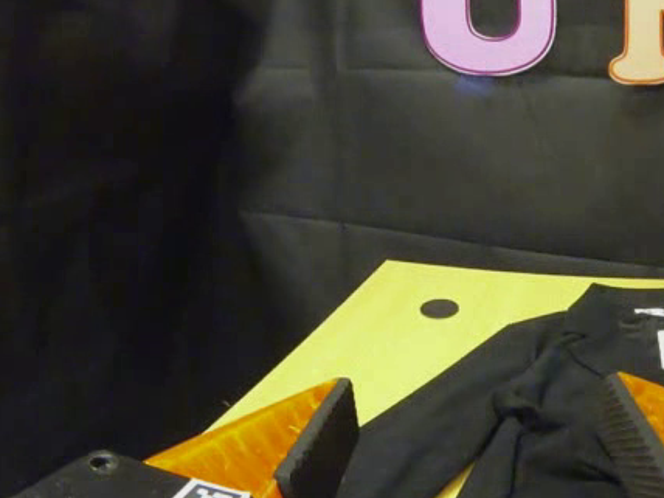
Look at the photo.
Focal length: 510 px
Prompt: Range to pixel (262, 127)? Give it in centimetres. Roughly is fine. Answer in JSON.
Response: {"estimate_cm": 99}

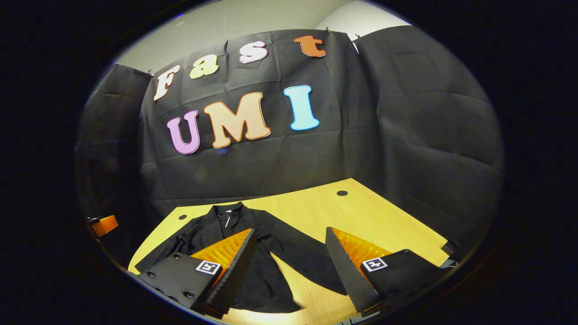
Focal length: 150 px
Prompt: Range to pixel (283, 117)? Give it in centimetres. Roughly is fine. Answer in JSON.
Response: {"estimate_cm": 76}

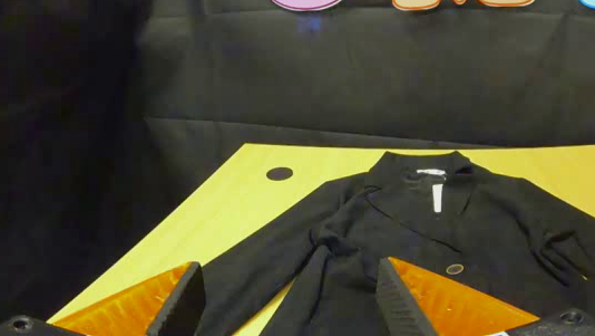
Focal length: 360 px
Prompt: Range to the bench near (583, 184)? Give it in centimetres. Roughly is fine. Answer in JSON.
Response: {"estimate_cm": 47}

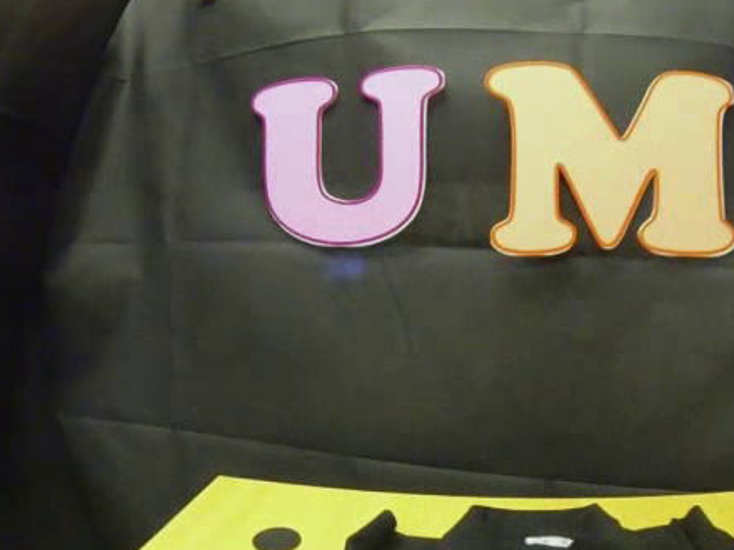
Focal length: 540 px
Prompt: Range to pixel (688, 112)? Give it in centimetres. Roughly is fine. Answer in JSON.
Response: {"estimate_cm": 59}

